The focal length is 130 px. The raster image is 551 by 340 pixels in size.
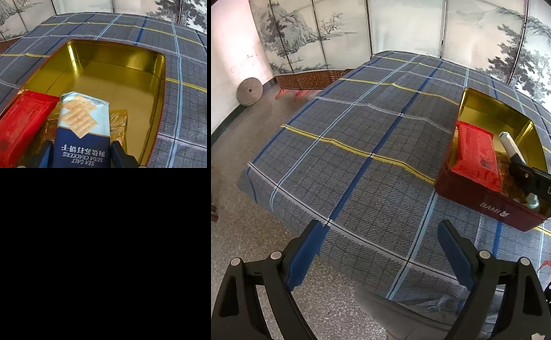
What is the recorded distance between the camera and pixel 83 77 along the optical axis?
238mm

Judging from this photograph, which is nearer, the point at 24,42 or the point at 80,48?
the point at 80,48

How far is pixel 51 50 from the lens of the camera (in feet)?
1.064

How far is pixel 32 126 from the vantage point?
11.9 centimetres

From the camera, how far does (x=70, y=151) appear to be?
0.306 feet

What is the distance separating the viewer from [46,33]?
1.413 feet

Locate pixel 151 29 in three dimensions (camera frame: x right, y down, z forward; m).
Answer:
(0.153, -0.174, 0.378)

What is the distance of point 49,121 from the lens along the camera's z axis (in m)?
0.140

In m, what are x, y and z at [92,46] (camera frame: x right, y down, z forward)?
(-0.018, -0.069, 0.241)

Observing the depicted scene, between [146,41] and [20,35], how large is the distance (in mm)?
1582

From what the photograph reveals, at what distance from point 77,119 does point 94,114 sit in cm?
1.7

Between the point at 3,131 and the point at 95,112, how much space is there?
0.340ft

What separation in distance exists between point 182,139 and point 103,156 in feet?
0.394

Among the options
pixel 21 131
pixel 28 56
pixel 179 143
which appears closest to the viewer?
pixel 21 131

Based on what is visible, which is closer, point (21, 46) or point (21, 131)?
point (21, 131)

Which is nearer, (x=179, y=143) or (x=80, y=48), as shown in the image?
(x=179, y=143)

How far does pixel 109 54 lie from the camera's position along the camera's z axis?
239 mm

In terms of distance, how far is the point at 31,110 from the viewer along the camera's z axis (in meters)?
0.133

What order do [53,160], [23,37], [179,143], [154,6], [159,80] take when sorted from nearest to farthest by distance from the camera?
[53,160] < [179,143] < [159,80] < [23,37] < [154,6]

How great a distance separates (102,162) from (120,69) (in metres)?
0.179

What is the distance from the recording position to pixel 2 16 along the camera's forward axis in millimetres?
1139

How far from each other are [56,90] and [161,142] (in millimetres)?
183

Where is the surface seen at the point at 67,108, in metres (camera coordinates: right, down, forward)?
(-0.035, 0.023, 0.125)
